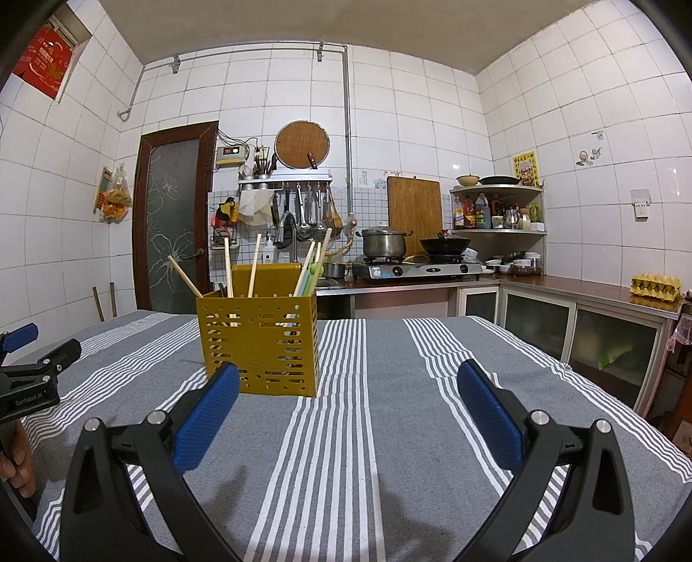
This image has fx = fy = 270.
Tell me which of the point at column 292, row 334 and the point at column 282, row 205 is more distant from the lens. The point at column 282, row 205.
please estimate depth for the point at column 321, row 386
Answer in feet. ~1.1 feet.
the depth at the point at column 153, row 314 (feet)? ~2.1 feet.
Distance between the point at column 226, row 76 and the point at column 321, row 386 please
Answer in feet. ~7.1 feet.
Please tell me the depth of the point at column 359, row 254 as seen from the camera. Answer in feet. ~5.7 feet.
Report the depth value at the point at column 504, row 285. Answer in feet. ~4.4 feet.
